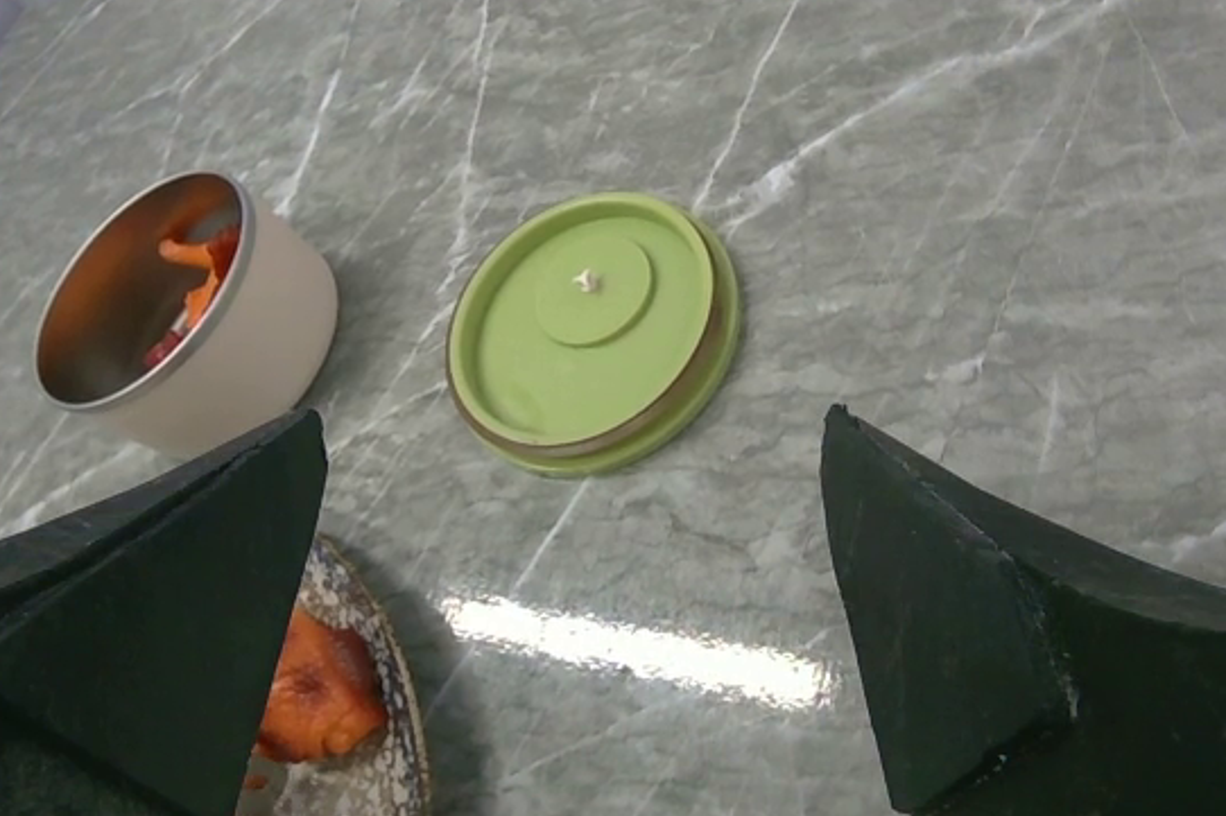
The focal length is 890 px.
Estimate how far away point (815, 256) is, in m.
0.310
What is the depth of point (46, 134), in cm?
63.7
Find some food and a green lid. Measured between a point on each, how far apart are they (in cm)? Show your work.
Food: at (322, 710), depth ≈ 27.1 cm
Green lid: at (593, 328), depth ≈ 31.9 cm
Difference in the image plane ≈ 14.4 cm
Depth difference = 31.9 − 27.1 = 4.8 cm
Total distance = √(difference in the image plane² + depth difference²) = √(14.4² + 4.8²) = 15.2 cm
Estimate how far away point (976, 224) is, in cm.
28.9
